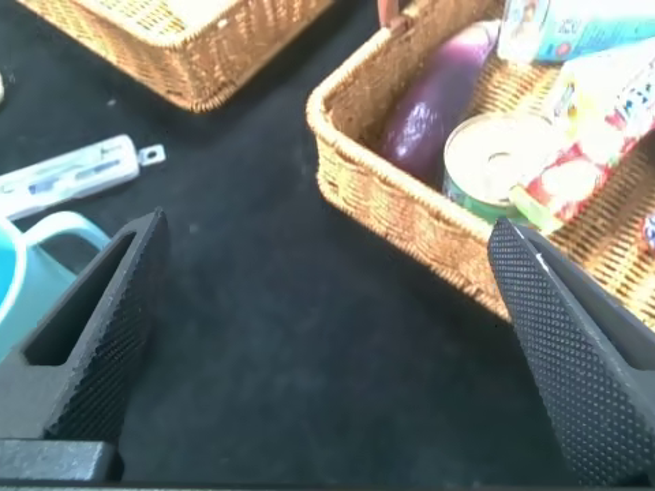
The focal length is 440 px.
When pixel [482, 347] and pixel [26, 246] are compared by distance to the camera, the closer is pixel [26, 246].
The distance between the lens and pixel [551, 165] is 22.4 centimetres.
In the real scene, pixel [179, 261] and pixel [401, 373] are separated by 15.7 centimetres, point to point.
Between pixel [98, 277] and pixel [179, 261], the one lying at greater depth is pixel [179, 261].
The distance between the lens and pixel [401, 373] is 24.6 centimetres.
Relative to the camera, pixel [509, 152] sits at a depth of 26.0 centimetres.
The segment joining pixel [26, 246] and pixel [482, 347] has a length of 23.6 centimetres.
